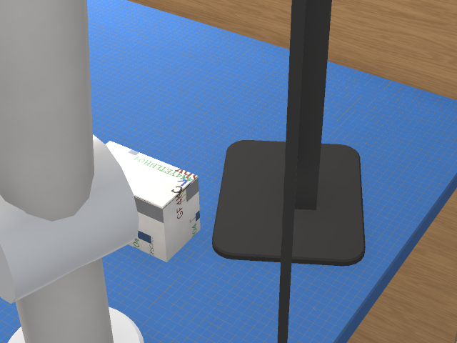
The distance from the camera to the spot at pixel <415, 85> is 116.7 centimeters.
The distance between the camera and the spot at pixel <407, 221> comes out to 93.4 centimeters.
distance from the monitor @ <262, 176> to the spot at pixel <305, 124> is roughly 14.0 centimeters
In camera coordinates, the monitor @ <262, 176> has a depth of 98.7 centimeters.
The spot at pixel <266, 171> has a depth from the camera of 99.7 centimeters.
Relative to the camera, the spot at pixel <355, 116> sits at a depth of 111.0 centimeters.
